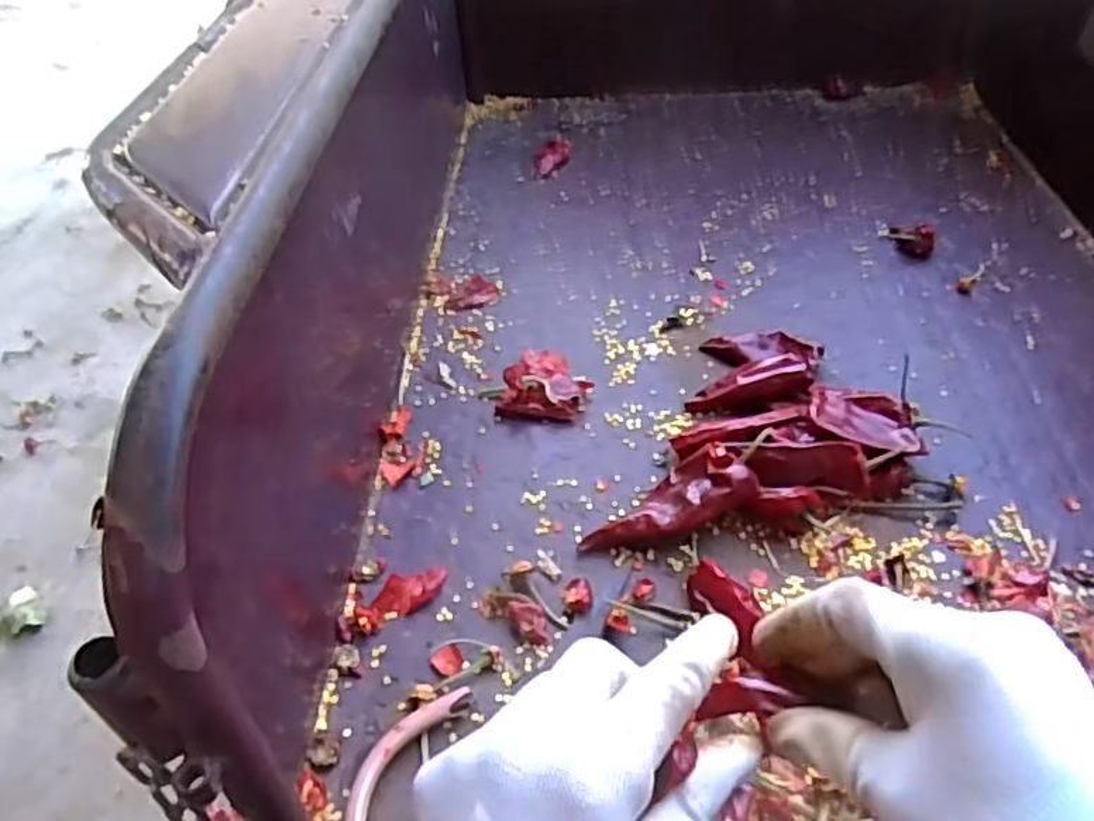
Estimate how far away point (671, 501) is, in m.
0.442
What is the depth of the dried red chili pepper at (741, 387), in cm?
52.4
